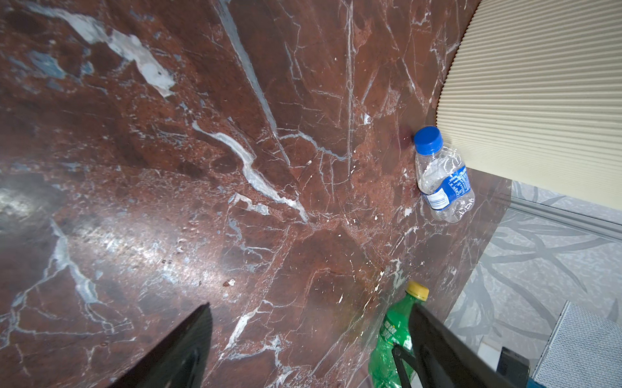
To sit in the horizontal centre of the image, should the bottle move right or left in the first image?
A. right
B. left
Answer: B
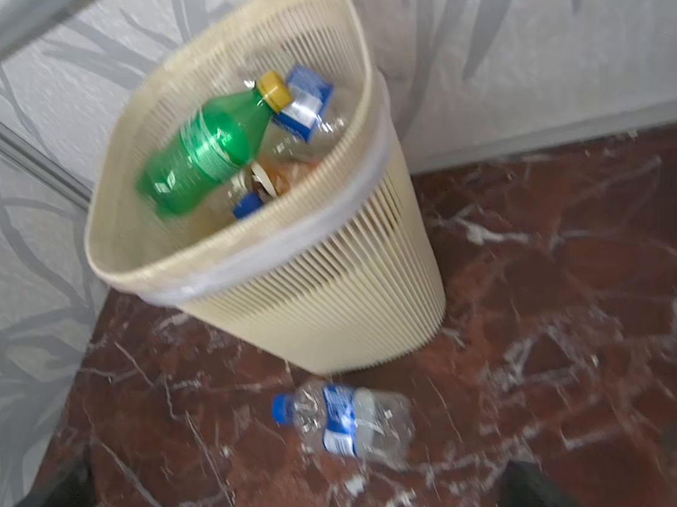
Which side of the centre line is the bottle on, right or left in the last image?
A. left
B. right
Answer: A
